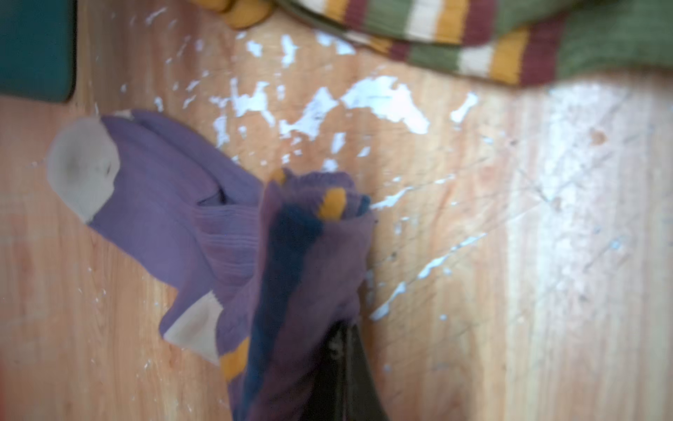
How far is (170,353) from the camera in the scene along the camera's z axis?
174 mm

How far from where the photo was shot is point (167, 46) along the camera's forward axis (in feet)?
0.500

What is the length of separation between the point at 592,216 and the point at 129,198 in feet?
0.793

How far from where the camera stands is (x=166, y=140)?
15.0 cm

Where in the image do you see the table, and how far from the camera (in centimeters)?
(583, 164), 7.6 centimeters

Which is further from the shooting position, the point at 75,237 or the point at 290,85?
the point at 75,237

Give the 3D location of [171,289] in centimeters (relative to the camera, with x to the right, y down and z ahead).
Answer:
(-12.0, 5.7, 16.8)

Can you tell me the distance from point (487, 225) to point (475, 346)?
0.147 feet

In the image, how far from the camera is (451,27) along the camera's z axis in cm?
8.0

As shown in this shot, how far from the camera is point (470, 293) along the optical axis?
0.091 meters

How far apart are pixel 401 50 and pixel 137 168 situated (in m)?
0.174

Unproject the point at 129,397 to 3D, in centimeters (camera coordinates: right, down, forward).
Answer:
(-18.1, 15.6, 20.2)

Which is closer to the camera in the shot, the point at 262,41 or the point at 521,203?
the point at 521,203

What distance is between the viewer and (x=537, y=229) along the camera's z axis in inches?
3.21

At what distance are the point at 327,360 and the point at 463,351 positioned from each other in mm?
57

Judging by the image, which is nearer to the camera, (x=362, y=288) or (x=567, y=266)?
(x=567, y=266)

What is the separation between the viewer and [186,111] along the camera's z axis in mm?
149

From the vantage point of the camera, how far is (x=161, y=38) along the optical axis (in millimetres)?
154
